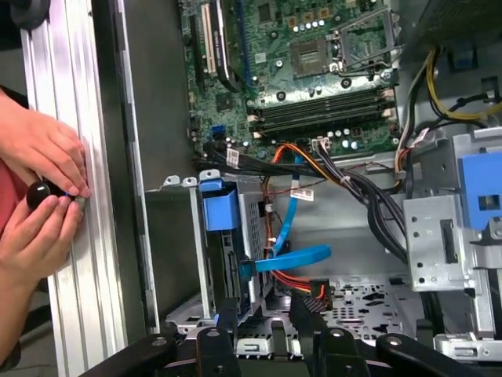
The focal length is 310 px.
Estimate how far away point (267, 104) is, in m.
0.38
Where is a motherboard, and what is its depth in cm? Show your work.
Position in the image: (283, 71)
Endpoints: (187, 81), (396, 77)
Size in pixels = sqrt((396 - 187)**2 + (81 - 77)**2) = 209 px
True size ~ 25.3 cm
Distance from the camera = focal length * true size / size in pixels = 310 * 25.3 / 209 = 37.5 cm
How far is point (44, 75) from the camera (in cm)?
50.0
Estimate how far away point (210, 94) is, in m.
0.40
